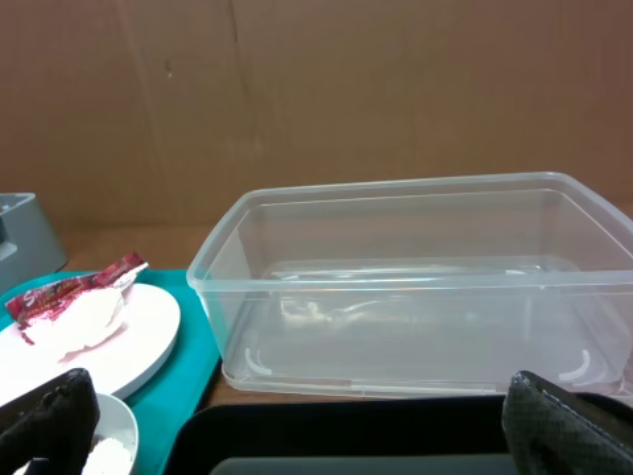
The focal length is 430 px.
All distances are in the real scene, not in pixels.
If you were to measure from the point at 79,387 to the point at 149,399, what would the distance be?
0.282 metres

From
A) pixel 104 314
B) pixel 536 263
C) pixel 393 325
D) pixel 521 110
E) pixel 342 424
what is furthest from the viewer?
pixel 521 110

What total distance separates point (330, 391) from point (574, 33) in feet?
1.583

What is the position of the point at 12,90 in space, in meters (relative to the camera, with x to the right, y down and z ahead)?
(-0.445, -0.215, 0.601)

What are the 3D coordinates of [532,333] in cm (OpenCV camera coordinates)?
(14.1, 6.3, 28.6)

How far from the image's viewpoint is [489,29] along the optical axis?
1.653 ft

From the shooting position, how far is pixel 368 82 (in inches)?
21.43

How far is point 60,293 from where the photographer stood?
1.399 ft

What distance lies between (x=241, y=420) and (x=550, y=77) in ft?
1.688

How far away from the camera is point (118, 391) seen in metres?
0.321

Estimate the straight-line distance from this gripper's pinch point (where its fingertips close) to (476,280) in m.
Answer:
0.197

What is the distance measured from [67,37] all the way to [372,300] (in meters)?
0.558

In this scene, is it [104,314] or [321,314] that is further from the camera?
[104,314]

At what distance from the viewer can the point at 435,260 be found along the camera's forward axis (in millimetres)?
459

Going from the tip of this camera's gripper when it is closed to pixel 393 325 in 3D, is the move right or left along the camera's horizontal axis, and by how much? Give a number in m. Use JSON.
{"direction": "right", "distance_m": 0.056}

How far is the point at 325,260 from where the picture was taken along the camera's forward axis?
476 millimetres

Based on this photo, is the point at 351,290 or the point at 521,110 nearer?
the point at 351,290

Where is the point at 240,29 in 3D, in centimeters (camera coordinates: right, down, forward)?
(-9.5, -26.1, 53.0)

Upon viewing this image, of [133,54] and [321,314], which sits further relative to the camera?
[133,54]

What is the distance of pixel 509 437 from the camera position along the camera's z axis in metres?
0.095

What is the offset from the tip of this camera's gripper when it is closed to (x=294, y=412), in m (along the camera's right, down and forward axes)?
(-0.010, 0.075, 0.173)

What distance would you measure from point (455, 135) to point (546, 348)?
0.340 m

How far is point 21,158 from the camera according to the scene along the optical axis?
652 millimetres

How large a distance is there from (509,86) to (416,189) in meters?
0.219

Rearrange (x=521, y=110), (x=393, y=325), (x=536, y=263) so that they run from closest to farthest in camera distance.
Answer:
(x=393, y=325)
(x=536, y=263)
(x=521, y=110)

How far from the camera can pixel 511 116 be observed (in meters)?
0.546

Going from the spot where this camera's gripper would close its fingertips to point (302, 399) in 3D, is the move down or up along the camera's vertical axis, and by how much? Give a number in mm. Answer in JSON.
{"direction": "down", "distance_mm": 88}
